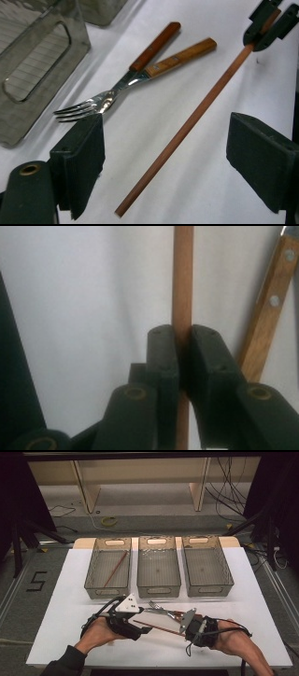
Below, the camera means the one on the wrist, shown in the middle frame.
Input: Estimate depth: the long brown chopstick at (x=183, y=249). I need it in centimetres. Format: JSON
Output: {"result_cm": 8.9}
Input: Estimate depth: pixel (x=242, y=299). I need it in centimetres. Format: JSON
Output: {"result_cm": 16.3}
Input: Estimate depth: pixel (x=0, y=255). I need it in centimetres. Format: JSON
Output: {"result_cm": 14.2}
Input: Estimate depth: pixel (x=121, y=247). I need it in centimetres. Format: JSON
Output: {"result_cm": 15.1}
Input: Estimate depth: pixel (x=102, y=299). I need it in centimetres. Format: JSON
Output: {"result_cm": 15.1}
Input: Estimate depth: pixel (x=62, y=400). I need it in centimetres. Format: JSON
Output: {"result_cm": 15.2}
